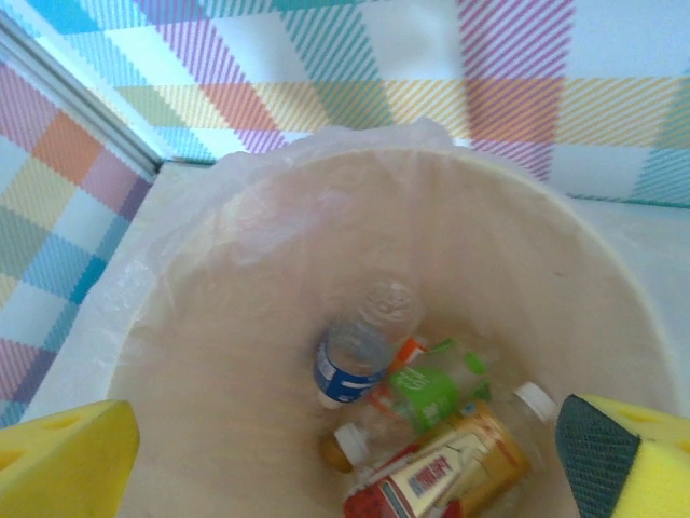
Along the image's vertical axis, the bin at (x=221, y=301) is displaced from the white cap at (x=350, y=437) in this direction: up.
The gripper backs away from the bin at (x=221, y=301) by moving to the right.
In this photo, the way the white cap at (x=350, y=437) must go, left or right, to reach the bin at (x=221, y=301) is left.
